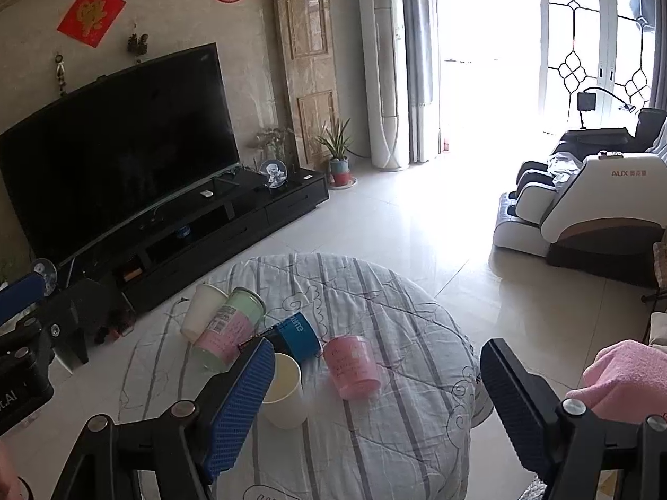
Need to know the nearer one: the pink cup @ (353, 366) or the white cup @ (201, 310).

the pink cup

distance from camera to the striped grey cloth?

13.4 inches

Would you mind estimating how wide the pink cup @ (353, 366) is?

2.3 inches

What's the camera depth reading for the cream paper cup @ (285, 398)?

12.6 inches

